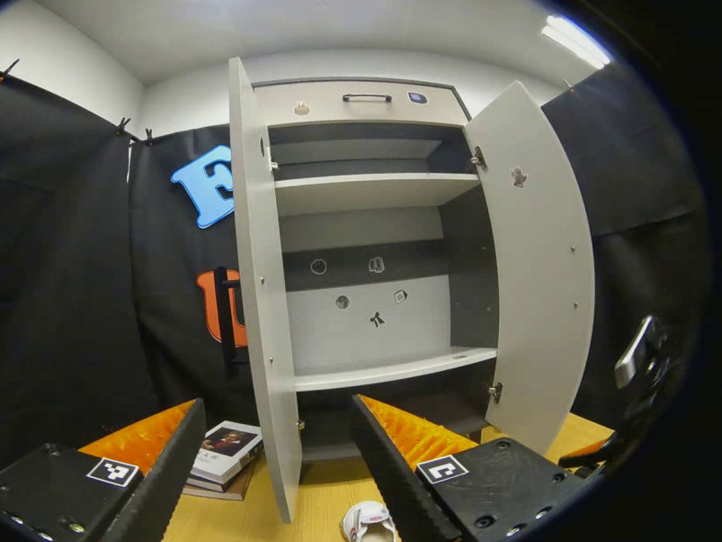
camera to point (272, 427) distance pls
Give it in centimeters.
24.8 centimeters

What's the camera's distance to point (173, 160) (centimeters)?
79.6 centimeters

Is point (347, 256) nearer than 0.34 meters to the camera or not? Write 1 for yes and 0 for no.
0

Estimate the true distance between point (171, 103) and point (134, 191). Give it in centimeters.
82.6 centimeters

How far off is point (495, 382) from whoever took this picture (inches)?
21.9 inches

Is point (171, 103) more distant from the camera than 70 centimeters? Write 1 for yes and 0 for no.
1

